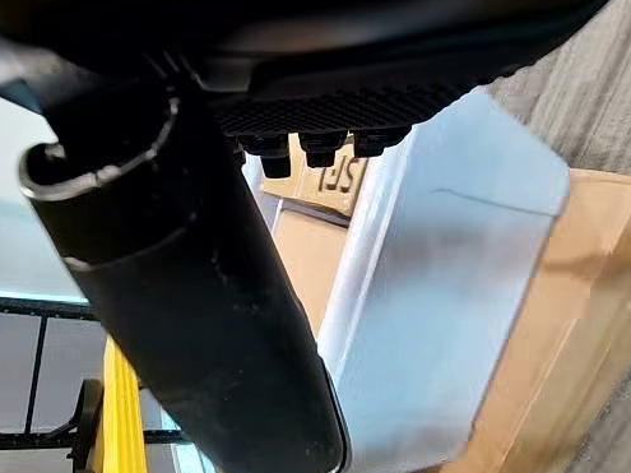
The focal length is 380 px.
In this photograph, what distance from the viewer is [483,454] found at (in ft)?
1.636

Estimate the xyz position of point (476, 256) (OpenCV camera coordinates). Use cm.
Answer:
(17.1, 2.3, 43.1)

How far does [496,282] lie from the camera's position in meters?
0.457

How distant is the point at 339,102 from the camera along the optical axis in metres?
0.070

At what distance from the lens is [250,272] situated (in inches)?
2.69

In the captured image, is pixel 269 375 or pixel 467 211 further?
pixel 467 211

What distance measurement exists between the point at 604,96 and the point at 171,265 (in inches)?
32.75

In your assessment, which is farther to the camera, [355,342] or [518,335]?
[518,335]

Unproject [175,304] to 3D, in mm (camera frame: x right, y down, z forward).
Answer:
(-24, 11, 62)

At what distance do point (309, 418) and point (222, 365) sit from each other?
2.8 cm

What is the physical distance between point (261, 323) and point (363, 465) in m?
0.413

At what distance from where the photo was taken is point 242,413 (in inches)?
3.02

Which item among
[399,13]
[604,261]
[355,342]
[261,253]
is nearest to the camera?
[399,13]

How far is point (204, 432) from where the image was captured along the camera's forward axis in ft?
0.254

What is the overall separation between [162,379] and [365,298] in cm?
29.4

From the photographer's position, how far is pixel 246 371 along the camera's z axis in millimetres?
72

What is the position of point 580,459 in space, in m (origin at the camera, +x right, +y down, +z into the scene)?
(0.376, 0.318, 0.553)

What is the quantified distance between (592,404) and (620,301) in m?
0.143

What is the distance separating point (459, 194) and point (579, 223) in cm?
19.5

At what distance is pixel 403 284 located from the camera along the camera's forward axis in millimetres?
379

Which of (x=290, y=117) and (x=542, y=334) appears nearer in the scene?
(x=290, y=117)

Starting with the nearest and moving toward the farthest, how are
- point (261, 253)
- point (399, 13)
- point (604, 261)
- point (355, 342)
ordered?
point (399, 13) → point (261, 253) → point (355, 342) → point (604, 261)

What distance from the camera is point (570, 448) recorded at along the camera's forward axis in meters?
0.521
